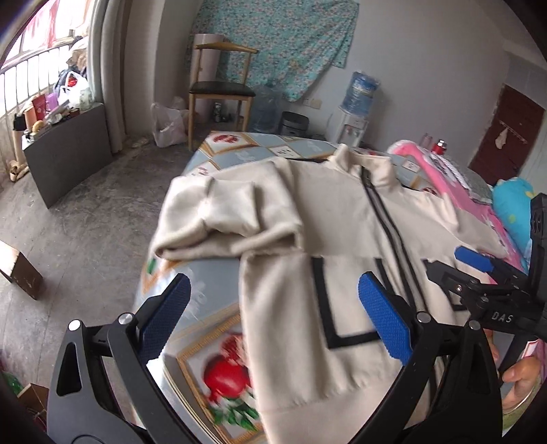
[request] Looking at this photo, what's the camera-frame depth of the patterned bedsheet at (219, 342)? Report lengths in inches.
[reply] roughly 6.9 inches
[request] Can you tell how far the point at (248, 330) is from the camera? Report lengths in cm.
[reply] roughly 17.9 centimetres
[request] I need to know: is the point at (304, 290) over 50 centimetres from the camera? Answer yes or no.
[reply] no
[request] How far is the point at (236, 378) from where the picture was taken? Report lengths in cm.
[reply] roughly 15.3 centimetres
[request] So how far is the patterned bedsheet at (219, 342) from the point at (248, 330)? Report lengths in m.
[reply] roughly 0.034 metres
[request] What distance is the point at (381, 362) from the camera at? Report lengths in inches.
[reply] roughly 6.6 inches
